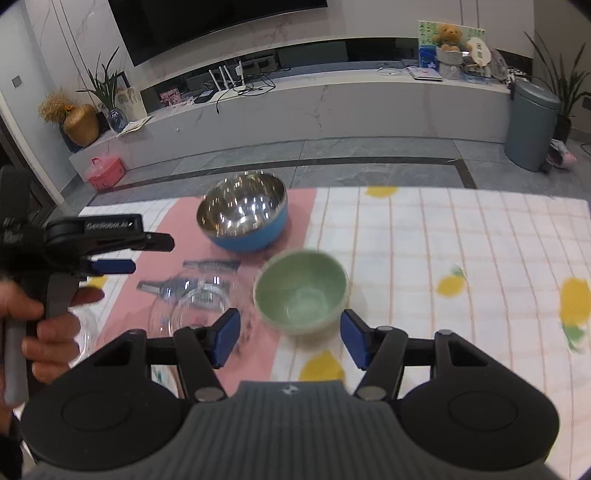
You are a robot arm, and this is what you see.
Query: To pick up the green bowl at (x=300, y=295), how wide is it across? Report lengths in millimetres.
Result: 99
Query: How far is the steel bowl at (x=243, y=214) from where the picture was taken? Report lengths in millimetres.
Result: 404
